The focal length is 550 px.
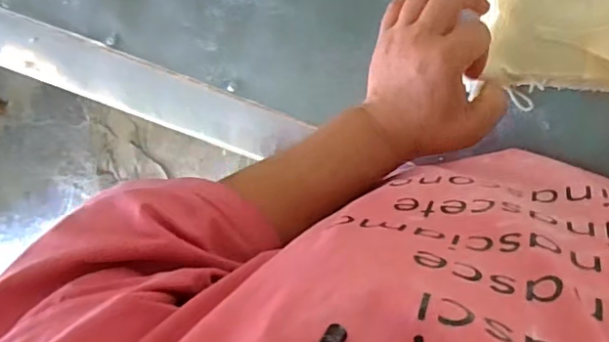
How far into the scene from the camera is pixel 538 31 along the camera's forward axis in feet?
1.302

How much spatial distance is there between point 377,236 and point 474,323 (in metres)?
0.074

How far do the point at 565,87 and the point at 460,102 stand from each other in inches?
4.96

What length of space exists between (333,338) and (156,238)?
0.539 feet

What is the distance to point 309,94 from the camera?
0.503 metres

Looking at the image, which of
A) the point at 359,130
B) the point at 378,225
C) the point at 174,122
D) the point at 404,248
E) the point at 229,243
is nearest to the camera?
the point at 404,248

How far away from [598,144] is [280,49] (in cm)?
28.8

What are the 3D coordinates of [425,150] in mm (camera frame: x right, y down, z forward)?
(86, -14, 379)

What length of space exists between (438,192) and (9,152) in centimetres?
145.5

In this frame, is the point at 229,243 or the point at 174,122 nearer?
the point at 229,243

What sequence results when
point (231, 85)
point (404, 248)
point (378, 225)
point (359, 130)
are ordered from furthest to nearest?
point (231, 85) → point (359, 130) → point (378, 225) → point (404, 248)

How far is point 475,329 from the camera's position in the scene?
187 mm

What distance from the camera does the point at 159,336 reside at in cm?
24.3

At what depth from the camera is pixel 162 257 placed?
1.061ft

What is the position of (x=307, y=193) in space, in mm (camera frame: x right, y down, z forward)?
(4, 14, 373)

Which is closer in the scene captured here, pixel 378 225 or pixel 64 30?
pixel 378 225

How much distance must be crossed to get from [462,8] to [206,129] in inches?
11.16

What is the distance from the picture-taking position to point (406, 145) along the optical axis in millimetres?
379

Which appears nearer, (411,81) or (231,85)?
(411,81)

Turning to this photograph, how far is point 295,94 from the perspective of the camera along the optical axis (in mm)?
505

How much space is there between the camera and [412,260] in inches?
9.09

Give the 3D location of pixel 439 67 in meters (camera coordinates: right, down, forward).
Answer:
(0.092, -0.070, 0.359)

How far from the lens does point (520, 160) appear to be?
349 mm
